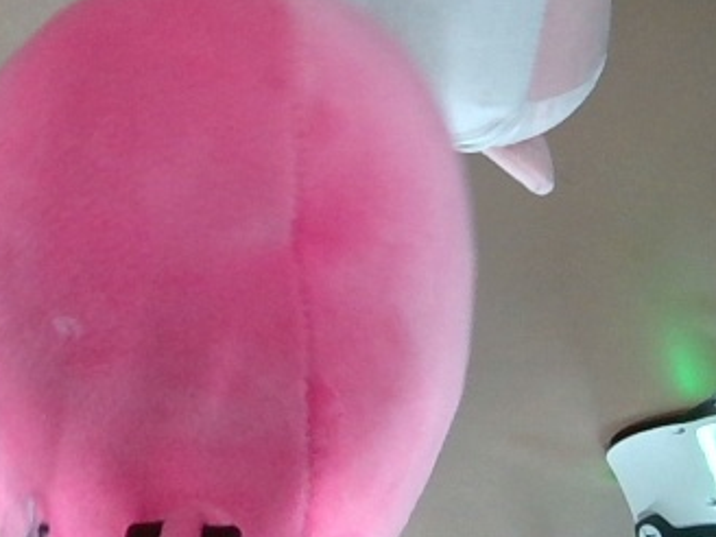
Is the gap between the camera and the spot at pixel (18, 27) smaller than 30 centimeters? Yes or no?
no

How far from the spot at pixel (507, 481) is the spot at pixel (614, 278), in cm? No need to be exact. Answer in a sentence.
In the real scene, the spot at pixel (614, 278) and the spot at pixel (507, 481) are separated by 43 centimeters, point to point.

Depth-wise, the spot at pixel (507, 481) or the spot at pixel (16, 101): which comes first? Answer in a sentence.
For the spot at pixel (507, 481) versus the spot at pixel (16, 101), closer to the camera is the spot at pixel (16, 101).

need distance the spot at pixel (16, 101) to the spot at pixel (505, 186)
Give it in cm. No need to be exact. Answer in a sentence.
The vector from the spot at pixel (16, 101) to the spot at pixel (505, 186) has a length of 47 centimeters.

